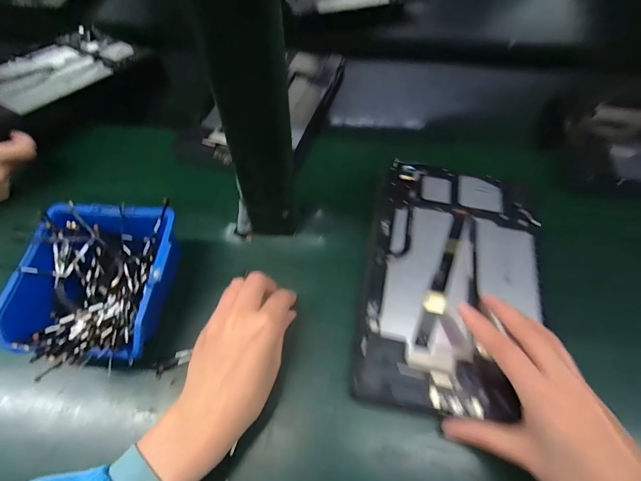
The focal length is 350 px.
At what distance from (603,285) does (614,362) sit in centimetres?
11.7

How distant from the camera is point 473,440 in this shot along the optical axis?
9.92 inches

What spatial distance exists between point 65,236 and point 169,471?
0.220 m

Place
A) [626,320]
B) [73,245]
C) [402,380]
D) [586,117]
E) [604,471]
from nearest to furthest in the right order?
[604,471], [402,380], [73,245], [586,117], [626,320]

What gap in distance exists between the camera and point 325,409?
304mm

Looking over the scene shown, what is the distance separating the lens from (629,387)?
467 mm

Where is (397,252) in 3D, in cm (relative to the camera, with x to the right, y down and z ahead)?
(7.2, 1.1, 33.3)

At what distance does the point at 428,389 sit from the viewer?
0.270 metres

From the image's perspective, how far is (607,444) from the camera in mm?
207

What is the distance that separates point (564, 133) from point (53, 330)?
0.576m

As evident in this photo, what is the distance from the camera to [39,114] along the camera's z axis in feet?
1.344

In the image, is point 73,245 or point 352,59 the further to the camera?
point 352,59

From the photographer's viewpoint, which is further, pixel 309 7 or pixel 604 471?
pixel 309 7

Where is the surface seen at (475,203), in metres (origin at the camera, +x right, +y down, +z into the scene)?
(0.159, -0.038, 0.361)

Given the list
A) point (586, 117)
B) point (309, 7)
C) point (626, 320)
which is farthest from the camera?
point (309, 7)

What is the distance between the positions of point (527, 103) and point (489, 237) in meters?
0.322

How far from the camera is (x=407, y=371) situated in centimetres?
27.7

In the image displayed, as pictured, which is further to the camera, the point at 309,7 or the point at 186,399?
the point at 309,7

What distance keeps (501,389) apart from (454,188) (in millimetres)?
199

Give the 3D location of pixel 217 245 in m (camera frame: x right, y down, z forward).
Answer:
(-0.104, 0.005, 0.354)

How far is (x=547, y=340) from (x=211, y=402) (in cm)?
24.0

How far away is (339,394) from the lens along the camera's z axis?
0.305m

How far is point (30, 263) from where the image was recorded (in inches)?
11.28
